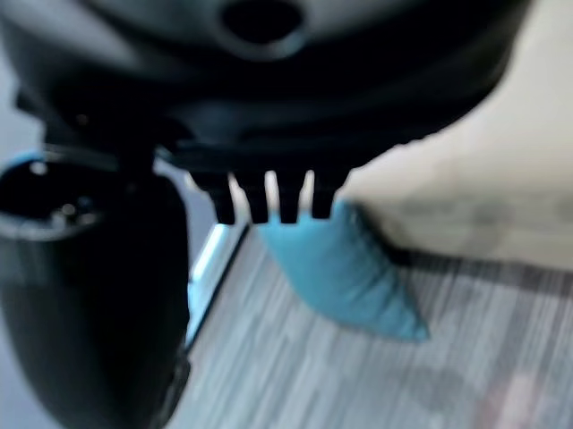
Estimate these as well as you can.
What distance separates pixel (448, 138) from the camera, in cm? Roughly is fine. 33 cm
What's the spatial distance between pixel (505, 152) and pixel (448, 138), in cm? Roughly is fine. 7 cm
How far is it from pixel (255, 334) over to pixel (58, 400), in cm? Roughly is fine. 108 cm
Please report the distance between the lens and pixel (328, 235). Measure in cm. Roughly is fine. 52 cm
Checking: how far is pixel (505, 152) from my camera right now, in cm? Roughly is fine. 27 cm
